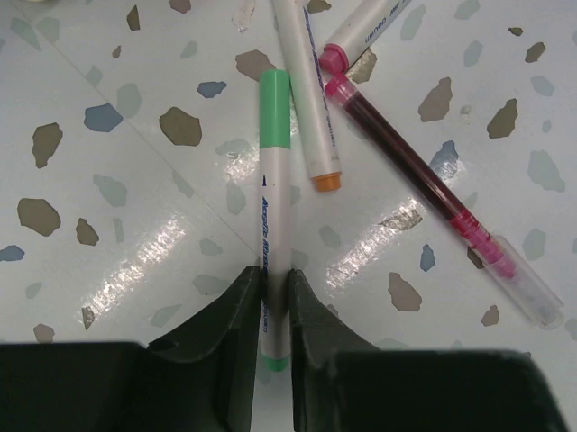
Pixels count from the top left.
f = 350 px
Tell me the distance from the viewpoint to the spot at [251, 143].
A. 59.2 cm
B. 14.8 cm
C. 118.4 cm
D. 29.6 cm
B
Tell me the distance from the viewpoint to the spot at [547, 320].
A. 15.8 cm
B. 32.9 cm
A
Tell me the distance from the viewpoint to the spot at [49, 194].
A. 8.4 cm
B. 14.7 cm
B
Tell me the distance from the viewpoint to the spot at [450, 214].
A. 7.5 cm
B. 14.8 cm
B
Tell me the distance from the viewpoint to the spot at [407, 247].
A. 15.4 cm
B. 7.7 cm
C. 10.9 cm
A
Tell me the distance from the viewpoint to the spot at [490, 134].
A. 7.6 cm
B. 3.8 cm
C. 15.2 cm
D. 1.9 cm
C
